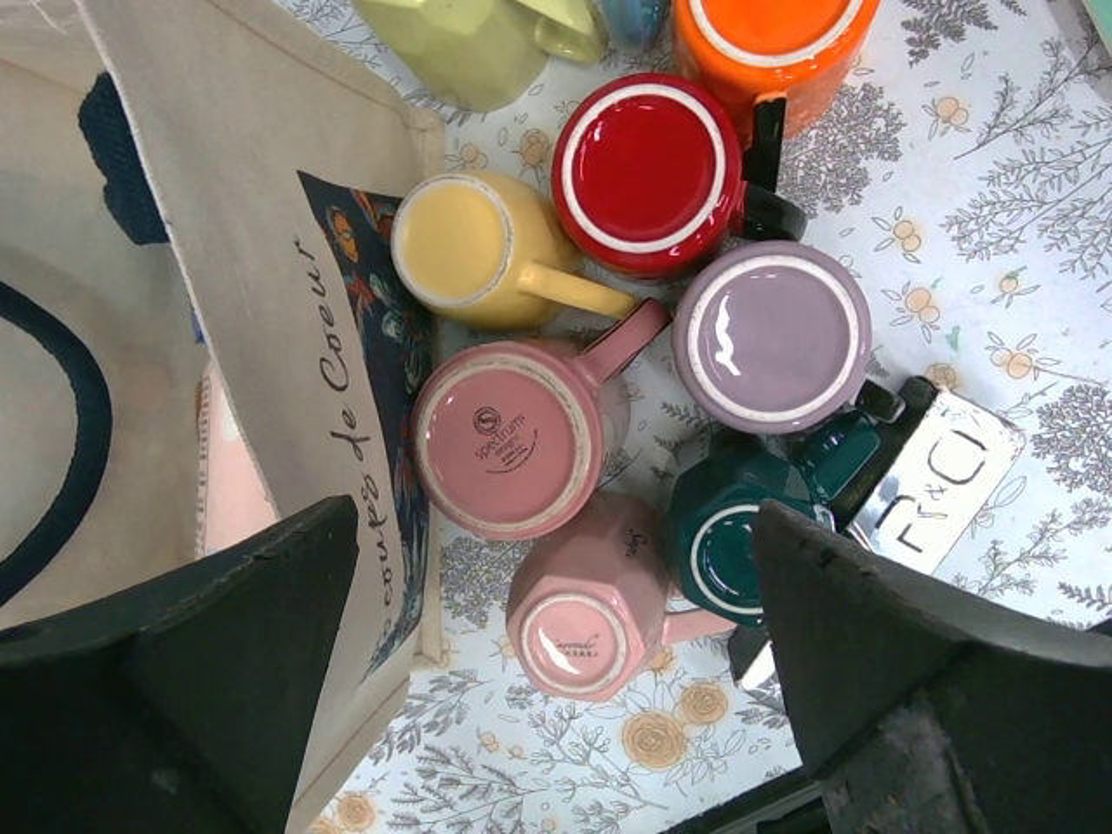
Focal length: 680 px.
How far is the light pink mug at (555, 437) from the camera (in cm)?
28.5
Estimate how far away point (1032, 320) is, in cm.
34.1
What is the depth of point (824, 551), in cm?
10.9
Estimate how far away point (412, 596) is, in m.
0.313
